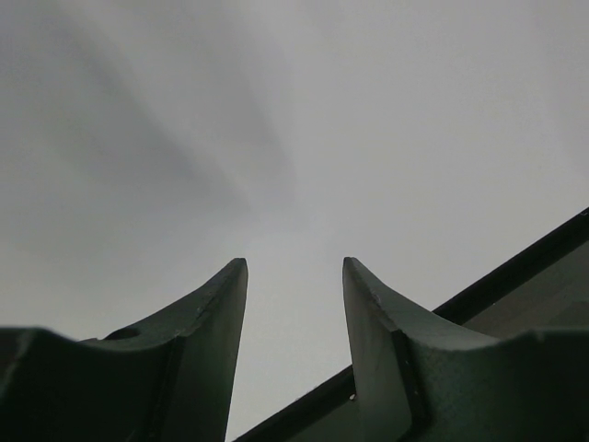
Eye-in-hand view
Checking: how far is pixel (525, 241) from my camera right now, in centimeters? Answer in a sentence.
Seen from the camera, pixel (525, 241) lies at a depth of 28.8 cm.
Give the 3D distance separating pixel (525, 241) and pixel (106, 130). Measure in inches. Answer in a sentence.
The distance of pixel (525, 241) from pixel (106, 130) is about 12.2 in.
